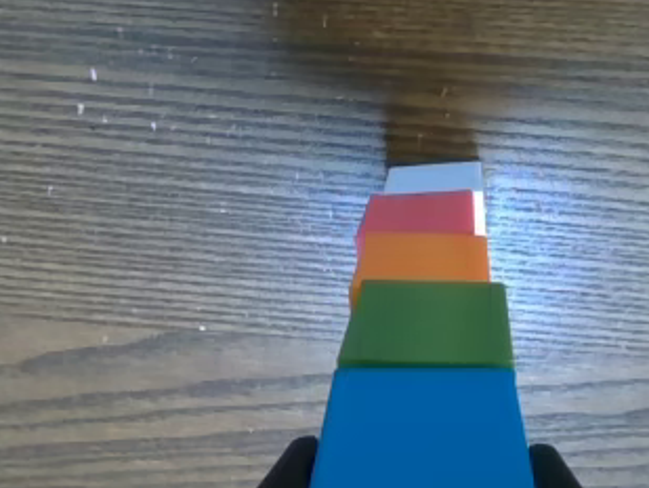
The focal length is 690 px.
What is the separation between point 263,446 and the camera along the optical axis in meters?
0.243

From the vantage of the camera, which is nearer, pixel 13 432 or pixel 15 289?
pixel 15 289

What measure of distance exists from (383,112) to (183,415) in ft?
0.413

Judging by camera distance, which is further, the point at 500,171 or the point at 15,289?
the point at 15,289

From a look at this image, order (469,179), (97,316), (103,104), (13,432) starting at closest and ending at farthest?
(469,179) < (103,104) < (97,316) < (13,432)

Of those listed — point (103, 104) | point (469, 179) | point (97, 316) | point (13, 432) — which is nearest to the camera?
point (469, 179)

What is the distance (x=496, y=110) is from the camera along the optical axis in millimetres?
185

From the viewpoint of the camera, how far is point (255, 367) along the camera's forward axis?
0.756 ft

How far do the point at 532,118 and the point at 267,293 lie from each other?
9.6 cm

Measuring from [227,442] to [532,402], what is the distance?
0.106 metres

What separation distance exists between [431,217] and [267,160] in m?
0.066

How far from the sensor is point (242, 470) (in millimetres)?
249

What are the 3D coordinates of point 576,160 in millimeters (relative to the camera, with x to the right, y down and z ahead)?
(71, -23, 186)

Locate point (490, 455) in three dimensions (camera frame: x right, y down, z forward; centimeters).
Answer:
(2.0, 2.5, 8.0)

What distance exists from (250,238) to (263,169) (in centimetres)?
2.2

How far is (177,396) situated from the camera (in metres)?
0.241

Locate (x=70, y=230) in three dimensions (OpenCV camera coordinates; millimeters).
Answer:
(-75, -4, 222)

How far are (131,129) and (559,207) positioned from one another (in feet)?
0.407

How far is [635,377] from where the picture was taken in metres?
0.208

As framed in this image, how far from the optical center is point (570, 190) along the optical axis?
0.189 meters

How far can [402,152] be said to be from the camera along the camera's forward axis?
19.4 centimetres

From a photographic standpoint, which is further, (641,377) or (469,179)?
(641,377)

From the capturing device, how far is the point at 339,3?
0.182 meters
